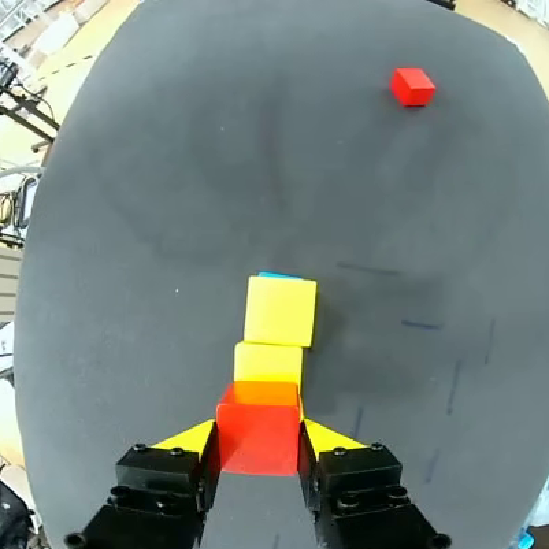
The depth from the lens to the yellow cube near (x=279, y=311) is 13 centimetres.
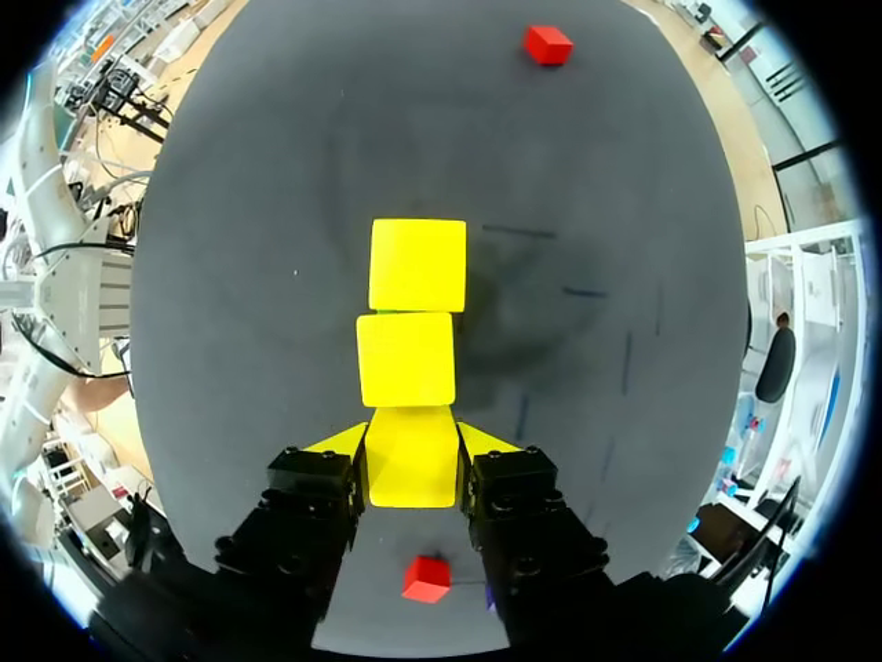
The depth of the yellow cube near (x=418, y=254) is 9 centimetres.
